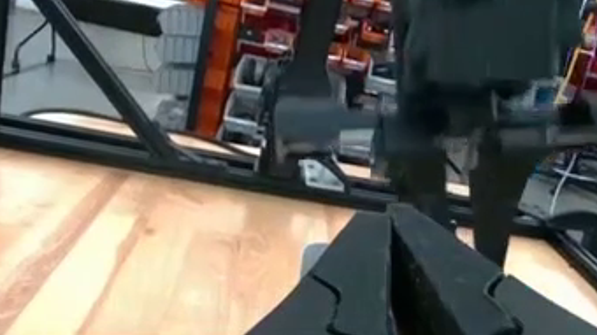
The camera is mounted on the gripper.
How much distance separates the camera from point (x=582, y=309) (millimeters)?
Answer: 570 mm
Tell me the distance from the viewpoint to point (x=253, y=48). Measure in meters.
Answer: 2.493 m
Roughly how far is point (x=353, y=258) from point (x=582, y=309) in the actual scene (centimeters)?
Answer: 58.0 cm
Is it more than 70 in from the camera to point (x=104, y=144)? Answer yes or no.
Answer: no
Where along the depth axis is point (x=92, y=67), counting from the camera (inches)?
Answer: 25.8 in
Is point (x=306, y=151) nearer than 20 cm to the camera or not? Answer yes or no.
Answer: no
